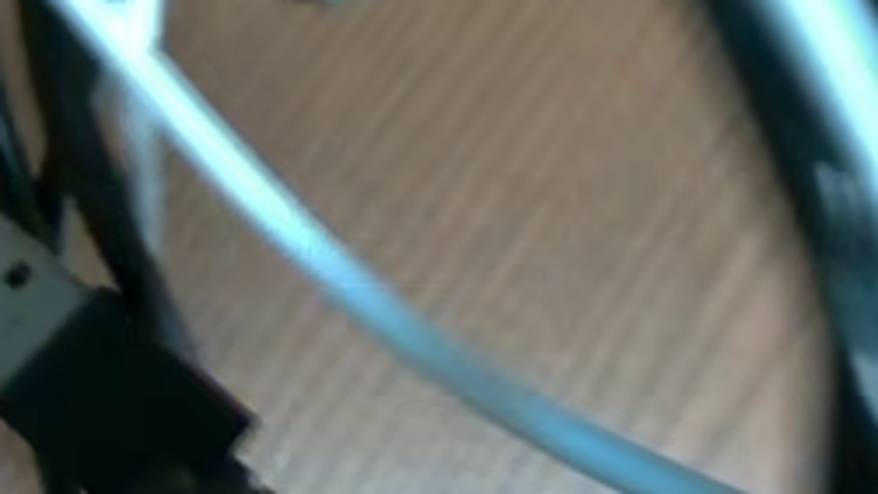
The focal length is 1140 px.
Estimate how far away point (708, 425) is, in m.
0.236
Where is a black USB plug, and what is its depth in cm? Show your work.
Location: (124, 415)
Opposite edges: (21, 433), (127, 312)
Size in the image = sqrt((127 - 21)^2 + (433 - 312)^2) = 161 px
True size: about 1.4 cm
Depth = focal length * true size / size in the image = 1140 * 1.4 / 161 = 9.9 cm
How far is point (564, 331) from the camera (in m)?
0.224
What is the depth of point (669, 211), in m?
0.242
